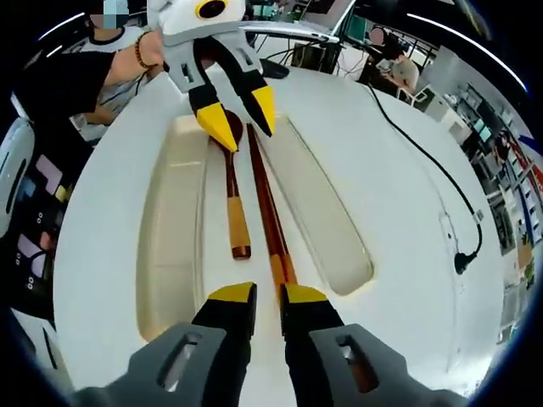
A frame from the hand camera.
Say whether the spot at column 155, row 197 is located less than 8.7 centimeters from the camera that shot this. Reply YES or NO.
NO
how about the spot at column 159, row 255, is it farther than 30 centimeters from the camera
Reply YES or NO.
NO
What's the range from the camera to the spot at column 223, row 344?
5.1 centimeters
Need depth of the spot at column 247, row 253 from the camera.
13.6 centimeters
